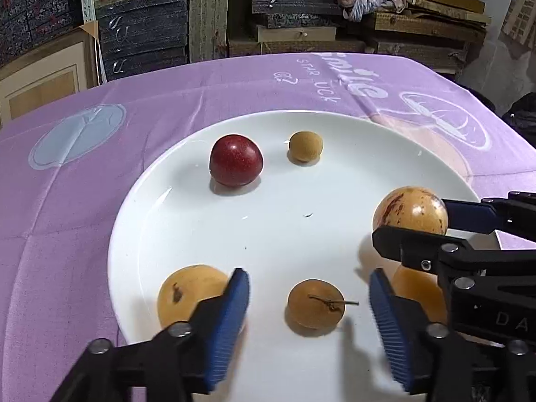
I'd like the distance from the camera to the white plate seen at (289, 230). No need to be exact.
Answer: ~20 cm
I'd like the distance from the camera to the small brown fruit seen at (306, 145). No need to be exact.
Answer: ~24 cm
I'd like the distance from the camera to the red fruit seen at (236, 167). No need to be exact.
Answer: ~20 cm
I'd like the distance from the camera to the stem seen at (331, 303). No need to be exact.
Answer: ~13 cm
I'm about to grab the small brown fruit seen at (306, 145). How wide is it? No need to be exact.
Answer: ~3 cm
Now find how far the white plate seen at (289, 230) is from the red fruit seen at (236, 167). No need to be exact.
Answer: ~6 cm
